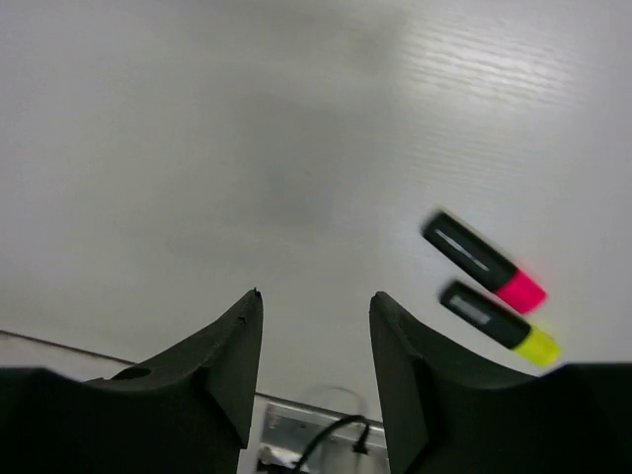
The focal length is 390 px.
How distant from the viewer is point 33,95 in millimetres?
288

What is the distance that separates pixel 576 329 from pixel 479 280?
0.100 meters

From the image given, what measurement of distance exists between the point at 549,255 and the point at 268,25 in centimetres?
25.5

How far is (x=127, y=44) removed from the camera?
263 millimetres

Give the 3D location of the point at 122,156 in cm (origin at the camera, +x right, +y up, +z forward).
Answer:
(-15.6, 6.7, 30.0)

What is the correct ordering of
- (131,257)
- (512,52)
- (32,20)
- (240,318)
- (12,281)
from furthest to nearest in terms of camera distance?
(12,281), (131,257), (32,20), (512,52), (240,318)

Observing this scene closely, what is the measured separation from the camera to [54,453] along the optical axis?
0.119 ft

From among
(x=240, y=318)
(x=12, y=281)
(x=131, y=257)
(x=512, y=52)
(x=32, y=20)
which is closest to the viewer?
(x=240, y=318)

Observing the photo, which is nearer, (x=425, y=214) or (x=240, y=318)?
(x=240, y=318)

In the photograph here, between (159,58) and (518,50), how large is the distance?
23.4cm

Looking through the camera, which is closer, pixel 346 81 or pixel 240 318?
pixel 240 318

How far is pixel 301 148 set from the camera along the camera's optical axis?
27.8 centimetres

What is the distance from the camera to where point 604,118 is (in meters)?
0.243

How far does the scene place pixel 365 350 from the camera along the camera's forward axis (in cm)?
35.0

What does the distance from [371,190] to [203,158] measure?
12.8 centimetres

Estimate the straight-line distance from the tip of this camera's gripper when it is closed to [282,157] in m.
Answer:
0.160

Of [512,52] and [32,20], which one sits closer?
[512,52]

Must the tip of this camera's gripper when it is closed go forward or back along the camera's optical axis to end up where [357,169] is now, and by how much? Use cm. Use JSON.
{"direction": "forward", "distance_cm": 13.0}

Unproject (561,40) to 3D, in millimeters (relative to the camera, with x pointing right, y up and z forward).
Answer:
(142, 119, 228)

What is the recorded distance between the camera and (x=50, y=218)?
0.335 meters

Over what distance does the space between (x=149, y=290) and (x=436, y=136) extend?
0.280m

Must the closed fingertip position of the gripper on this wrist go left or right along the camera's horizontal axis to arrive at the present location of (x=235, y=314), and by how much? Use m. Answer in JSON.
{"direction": "left", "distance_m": 0.023}

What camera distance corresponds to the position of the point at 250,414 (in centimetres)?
12.2

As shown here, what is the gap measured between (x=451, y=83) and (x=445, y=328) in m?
0.194

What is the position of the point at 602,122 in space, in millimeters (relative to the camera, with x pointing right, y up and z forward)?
(178, 76, 244)

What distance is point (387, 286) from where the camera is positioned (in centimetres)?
31.8

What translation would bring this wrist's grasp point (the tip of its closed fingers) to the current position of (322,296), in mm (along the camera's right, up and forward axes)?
(2, -25, 182)
